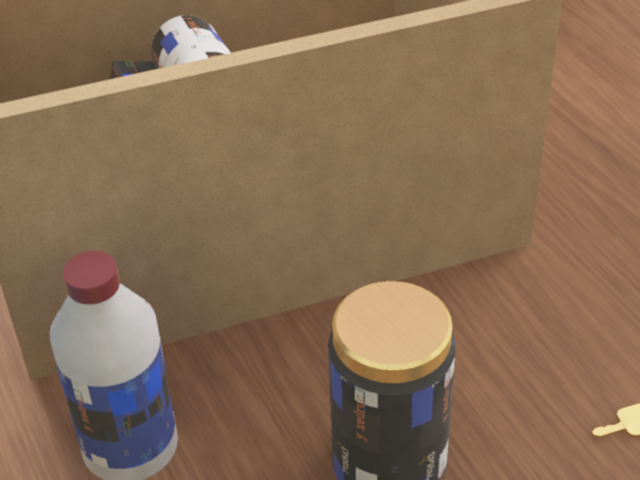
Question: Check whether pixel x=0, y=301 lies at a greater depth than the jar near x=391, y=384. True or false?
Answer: True.

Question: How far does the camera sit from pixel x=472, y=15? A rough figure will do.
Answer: It's 74 cm away.

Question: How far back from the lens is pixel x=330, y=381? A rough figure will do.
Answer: Roughly 69 cm.

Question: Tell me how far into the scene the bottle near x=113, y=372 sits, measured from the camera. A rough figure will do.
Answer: Maybe 68 cm.

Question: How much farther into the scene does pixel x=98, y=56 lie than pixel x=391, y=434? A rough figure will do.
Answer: 28 cm behind.

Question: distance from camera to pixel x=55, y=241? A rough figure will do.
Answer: 74 cm.

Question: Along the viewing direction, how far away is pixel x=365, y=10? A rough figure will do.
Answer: About 101 cm from the camera.

